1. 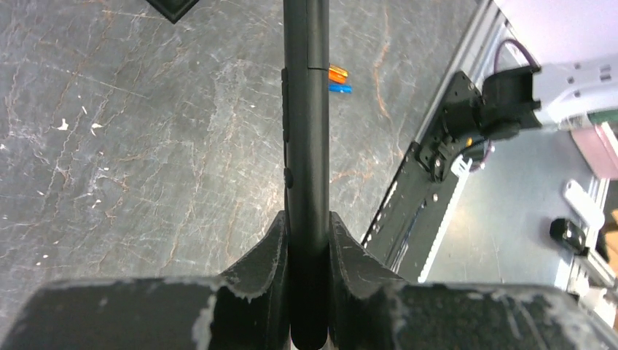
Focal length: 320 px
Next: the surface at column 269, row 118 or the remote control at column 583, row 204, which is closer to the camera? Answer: surface at column 269, row 118
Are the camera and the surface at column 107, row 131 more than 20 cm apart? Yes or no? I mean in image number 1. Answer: Yes
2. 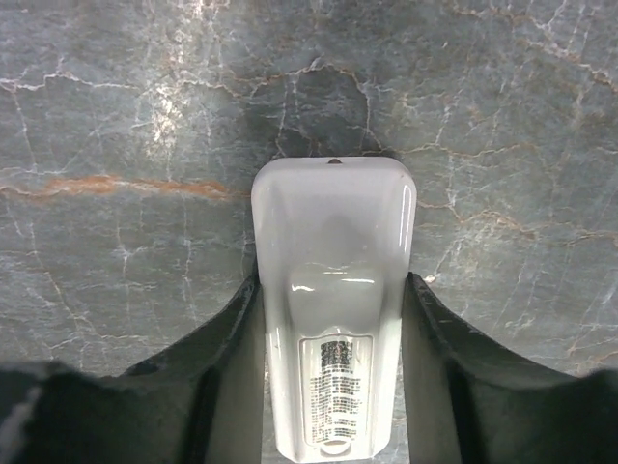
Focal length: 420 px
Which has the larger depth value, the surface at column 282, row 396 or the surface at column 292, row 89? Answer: surface at column 282, row 396
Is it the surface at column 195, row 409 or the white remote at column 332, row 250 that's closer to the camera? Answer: surface at column 195, row 409
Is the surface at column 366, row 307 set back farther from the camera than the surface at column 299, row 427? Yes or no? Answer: No
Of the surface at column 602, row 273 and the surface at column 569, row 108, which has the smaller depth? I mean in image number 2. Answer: surface at column 569, row 108
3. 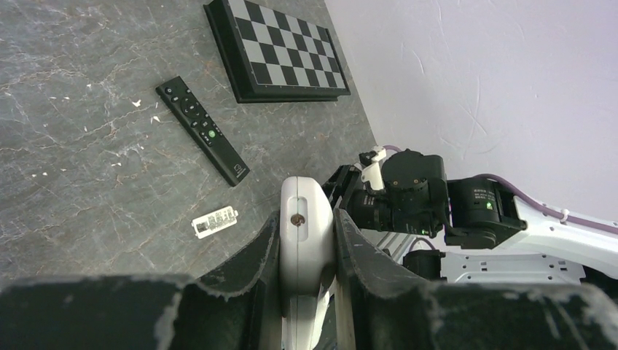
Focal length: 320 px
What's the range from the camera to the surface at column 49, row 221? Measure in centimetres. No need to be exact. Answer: 26
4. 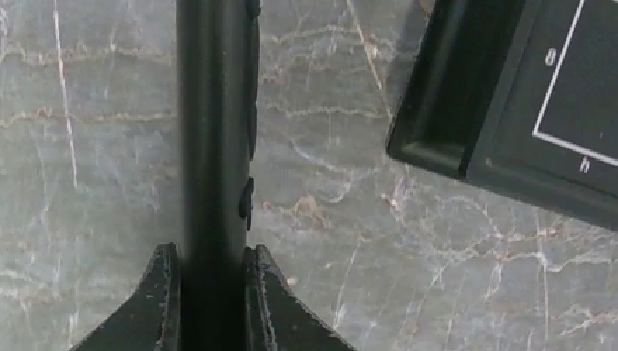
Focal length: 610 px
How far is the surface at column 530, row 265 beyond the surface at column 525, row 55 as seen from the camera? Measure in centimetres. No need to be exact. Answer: 6
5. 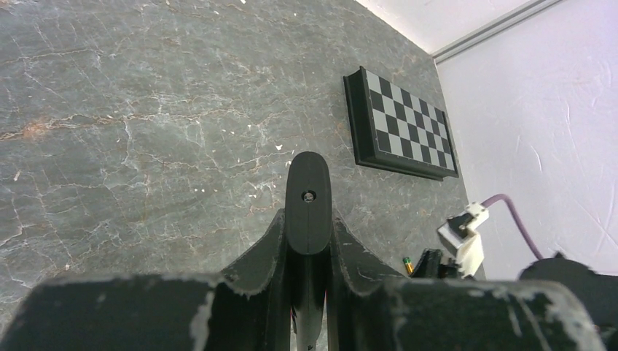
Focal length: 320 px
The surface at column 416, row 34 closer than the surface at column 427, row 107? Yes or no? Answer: No
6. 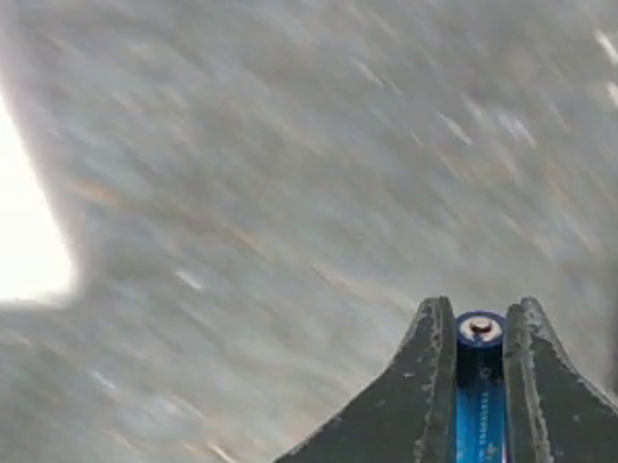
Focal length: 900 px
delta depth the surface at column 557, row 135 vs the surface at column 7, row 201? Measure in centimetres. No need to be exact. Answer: 17
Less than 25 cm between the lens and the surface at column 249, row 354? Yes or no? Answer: No
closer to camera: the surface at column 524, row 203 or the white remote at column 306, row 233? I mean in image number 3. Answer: white remote at column 306, row 233
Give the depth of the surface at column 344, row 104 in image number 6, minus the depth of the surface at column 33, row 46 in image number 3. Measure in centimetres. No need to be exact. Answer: 15
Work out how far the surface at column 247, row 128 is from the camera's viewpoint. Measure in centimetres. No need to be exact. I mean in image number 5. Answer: 37
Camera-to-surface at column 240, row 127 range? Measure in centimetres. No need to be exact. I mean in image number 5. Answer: 36
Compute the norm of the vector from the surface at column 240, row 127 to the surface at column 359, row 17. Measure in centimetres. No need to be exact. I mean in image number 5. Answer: 41
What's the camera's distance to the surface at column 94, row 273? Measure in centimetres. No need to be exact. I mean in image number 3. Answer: 28
